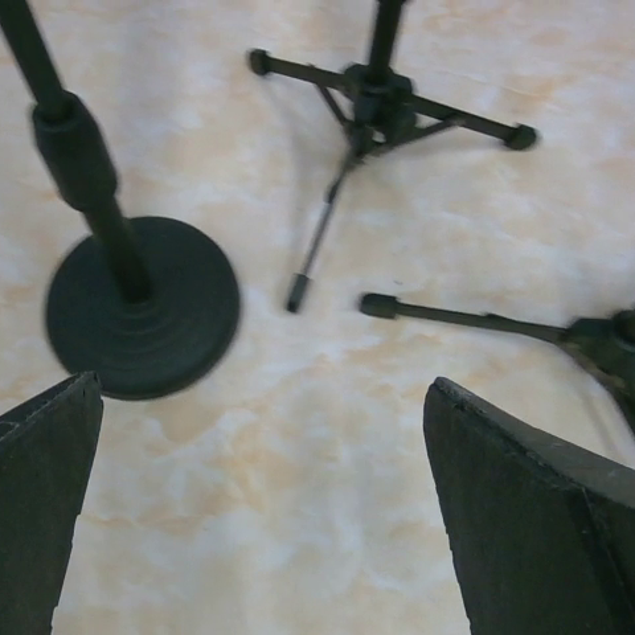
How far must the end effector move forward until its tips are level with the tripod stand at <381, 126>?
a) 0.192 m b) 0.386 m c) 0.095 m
a
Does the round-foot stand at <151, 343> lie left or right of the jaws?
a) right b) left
b
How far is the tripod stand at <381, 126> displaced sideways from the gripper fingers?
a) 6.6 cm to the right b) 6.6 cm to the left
a
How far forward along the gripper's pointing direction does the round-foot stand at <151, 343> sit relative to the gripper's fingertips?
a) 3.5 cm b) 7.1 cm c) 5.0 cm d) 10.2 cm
d
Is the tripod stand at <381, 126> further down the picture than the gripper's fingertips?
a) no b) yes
a
